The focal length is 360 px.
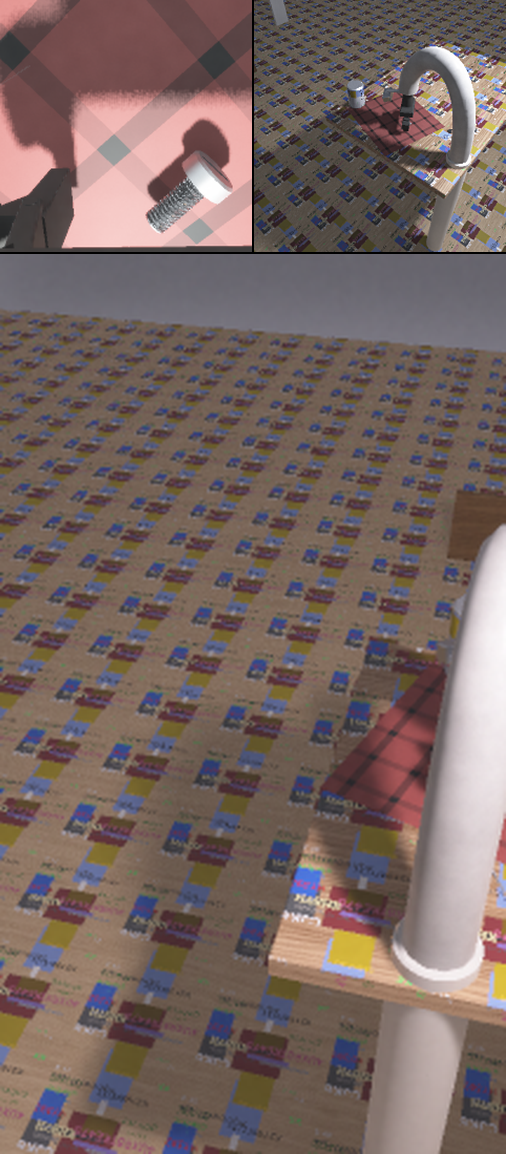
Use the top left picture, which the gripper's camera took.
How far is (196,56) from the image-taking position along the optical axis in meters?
0.142

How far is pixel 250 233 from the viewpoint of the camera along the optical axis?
0.550 feet

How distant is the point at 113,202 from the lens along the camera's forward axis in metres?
0.167

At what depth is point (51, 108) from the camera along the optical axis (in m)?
0.154
